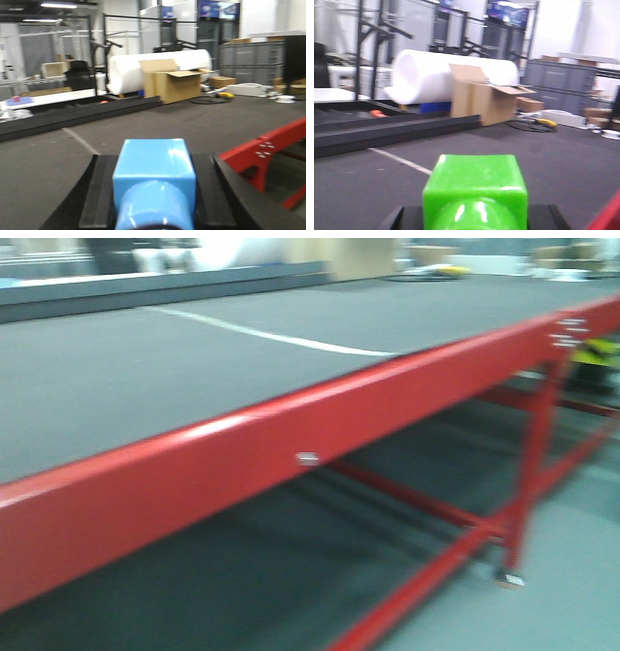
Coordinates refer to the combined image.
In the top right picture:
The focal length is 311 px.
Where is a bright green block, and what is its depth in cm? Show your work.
Location: (474, 201)
Edges: (423, 227), (526, 229)
Span in pixels = √((526 - 423)² + (229 - 227)²) = 103 px
True span ≈ 3.2 cm
Distance from the camera = focal length × true span / span in pixels = 311 × 3.2 / 103 = 9.7 cm
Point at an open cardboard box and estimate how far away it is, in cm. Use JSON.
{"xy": [484, 101], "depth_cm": 180.7}
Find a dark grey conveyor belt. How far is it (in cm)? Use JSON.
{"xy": [340, 196], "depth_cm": 86.2}
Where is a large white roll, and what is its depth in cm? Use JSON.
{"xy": [434, 76], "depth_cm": 193.5}
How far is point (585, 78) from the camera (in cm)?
249.6
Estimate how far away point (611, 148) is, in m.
1.715
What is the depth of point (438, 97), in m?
2.051
